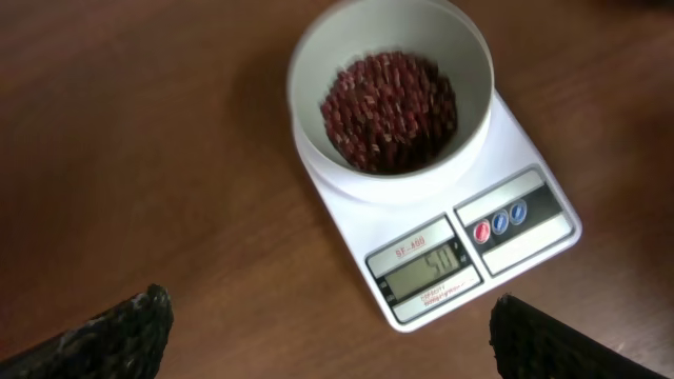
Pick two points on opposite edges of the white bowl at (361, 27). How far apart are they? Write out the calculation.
Physical span ≈ 11.8 cm
Edge pixels: (290, 101), (490, 101)
Apparent span = 490 − 290 = 200 px
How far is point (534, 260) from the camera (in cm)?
23.7
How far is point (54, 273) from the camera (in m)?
0.31
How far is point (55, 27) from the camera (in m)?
0.36
